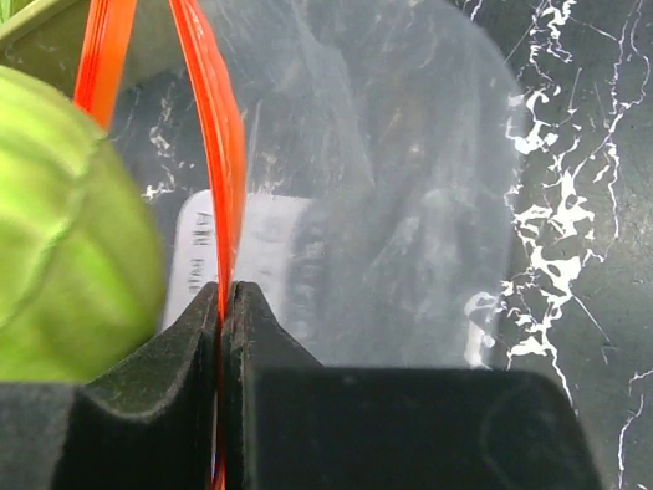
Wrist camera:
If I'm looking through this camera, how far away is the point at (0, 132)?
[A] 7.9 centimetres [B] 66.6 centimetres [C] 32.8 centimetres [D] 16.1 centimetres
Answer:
[A]
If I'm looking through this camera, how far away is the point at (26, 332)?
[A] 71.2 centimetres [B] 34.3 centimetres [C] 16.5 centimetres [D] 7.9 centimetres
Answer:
[D]
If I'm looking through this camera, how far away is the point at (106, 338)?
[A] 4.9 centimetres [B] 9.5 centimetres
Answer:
[B]
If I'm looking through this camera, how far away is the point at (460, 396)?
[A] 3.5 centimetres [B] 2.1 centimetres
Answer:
[A]
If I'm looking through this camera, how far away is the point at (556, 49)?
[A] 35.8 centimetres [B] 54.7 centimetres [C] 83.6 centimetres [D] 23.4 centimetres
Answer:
[A]
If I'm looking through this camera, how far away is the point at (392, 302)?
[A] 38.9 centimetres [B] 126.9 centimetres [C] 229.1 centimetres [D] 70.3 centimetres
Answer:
[A]
